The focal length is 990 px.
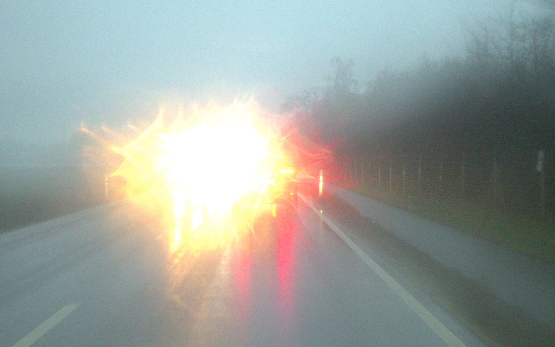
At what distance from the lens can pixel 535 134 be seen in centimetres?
2459

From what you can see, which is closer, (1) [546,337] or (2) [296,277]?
(1) [546,337]

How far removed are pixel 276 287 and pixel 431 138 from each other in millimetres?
20665

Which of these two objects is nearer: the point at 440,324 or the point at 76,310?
the point at 440,324

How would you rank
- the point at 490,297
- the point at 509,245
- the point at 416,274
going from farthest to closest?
the point at 509,245 > the point at 416,274 > the point at 490,297

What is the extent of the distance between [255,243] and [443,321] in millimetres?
16587

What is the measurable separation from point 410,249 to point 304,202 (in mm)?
9371

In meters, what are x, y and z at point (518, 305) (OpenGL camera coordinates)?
(2.70, -1.49, -11.02)

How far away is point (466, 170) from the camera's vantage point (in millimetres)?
39866

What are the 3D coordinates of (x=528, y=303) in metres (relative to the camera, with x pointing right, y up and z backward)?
(3.00, -1.57, -11.73)

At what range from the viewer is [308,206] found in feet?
83.5

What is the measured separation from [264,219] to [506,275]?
11.8m

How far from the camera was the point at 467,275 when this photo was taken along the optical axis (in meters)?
12.7

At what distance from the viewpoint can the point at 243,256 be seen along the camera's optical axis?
83.1 ft

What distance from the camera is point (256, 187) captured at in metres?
25.4

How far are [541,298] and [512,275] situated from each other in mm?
1926

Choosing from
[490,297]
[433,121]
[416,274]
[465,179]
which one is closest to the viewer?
[490,297]

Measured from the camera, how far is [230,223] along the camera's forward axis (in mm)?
25395

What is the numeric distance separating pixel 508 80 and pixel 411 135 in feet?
77.3

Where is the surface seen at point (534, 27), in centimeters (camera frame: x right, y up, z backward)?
(916, 501, -3508)

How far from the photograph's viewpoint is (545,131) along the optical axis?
24.6m

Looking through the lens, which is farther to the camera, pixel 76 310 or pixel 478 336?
pixel 76 310

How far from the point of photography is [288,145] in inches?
1003
